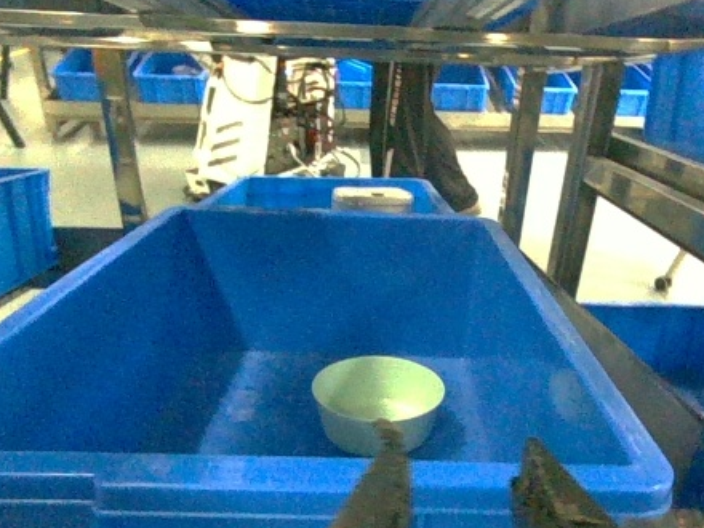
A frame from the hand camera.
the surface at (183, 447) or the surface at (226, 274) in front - the surface at (183, 447)
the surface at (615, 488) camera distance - 249 mm
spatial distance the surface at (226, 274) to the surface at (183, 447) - 225 mm
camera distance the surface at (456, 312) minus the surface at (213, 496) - 486 mm
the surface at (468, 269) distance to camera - 715 mm
